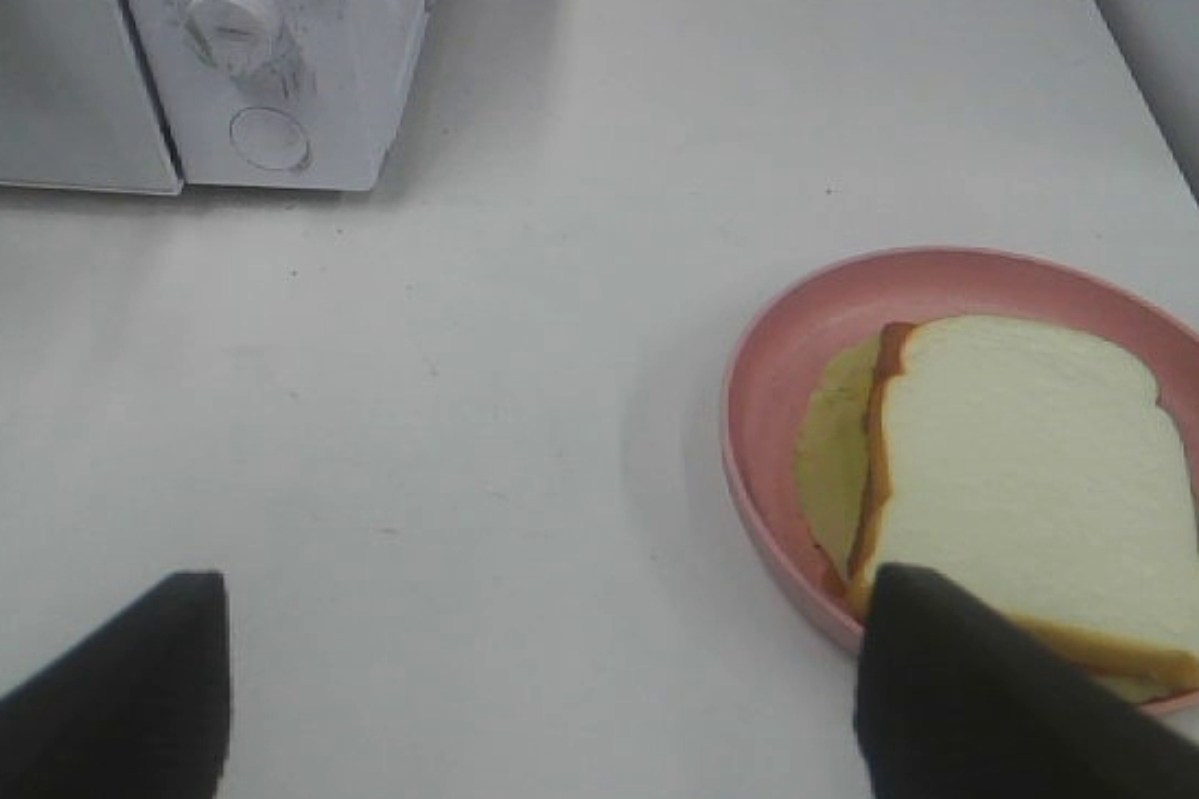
[request] How far away does the microwave sit from the point where this was shot, in mm?
[reply] 471 millimeters
[request] Edge to edge, how wide is the round button at (270, 141), in mm?
[reply] 35 millimeters
[request] Work out how far the pink plate is from the camera's viewpoint. In mm, please.
[reply] 469 millimeters
